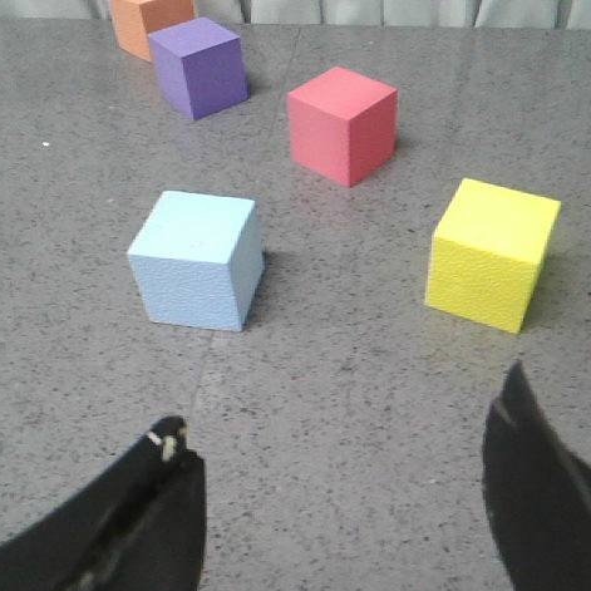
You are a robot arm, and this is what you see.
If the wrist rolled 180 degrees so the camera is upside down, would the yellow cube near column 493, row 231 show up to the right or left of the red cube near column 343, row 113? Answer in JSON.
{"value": "left"}
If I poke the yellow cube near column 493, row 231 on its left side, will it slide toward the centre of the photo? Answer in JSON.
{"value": "no"}
